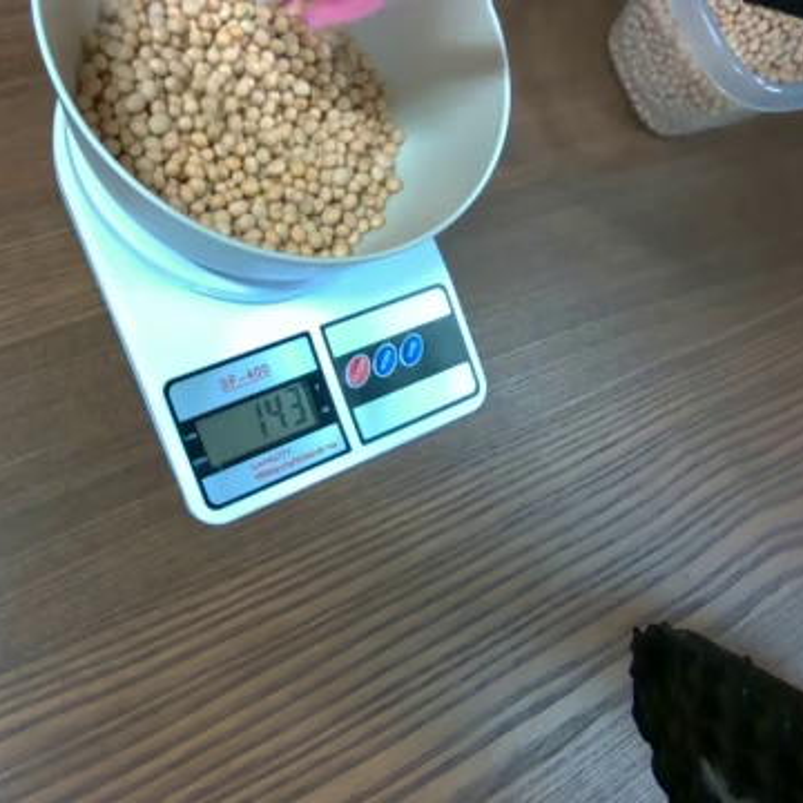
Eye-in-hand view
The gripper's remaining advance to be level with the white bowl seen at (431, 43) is 26.0 cm.
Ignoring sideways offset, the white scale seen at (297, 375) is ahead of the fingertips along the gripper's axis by 21.1 cm.
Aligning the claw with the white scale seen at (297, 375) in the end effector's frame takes 0.7 cm left and 5.3 cm down.
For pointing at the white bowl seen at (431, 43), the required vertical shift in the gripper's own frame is up.
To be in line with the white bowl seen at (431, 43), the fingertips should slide 4.7 cm right.
